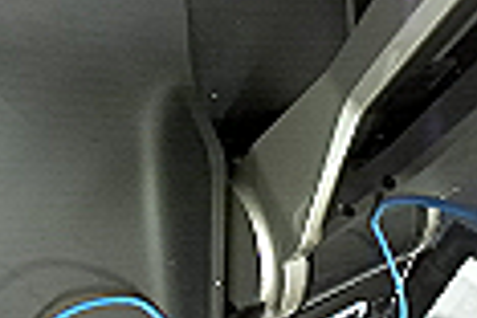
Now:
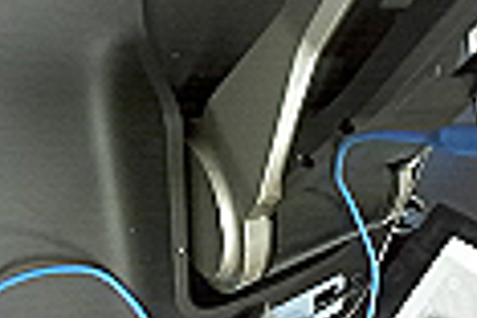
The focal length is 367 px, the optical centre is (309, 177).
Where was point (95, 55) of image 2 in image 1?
[146, 101]
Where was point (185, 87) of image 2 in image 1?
[225, 120]
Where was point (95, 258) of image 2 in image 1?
[137, 289]
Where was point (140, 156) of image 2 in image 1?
[184, 195]
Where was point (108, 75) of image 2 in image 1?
[157, 119]
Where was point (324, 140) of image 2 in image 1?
[365, 193]
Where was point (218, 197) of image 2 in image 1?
[258, 238]
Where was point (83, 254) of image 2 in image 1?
[126, 286]
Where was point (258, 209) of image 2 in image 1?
[299, 253]
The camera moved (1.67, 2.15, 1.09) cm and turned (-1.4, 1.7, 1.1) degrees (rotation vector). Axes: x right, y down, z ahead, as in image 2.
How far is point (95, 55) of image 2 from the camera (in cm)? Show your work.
Same point in image 1: (146, 101)
Lens distortion: small
With the camera's turn undone = (146, 101) rotated by (1.4, -1.7, -1.1) degrees = (130, 94)
Disparity in y = 94 - 55 = 39 px
Pixels from centre = 94 - 177 = -83 px
Depth = (focal length * move down - pixels from centre * move ahead) / disparity = (367 * 2.15 - (-83) * 1.09) / 39 = (789.05 - (-90.47)) / 39 = 879.52 / 39 = 22.6 cm
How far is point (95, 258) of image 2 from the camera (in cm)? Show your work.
Same point in image 1: (137, 289)
Lens distortion: small
With the camera's turn undone = (137, 289) rotated by (1.4, -1.7, -1.1) degrees = (127, 284)
Disparity in x = 127 - 95 = 32 px
Pixels from centre = 127 - 309 = -182 px
Depth = (focal length * move right - pixels from centre * move ahead) / disparity = (367 * 1.67 - (-182) * 1.09) / 32 = (612.89 - (-198.38)) / 32 = 811.27 / 32 = 25.4 cm
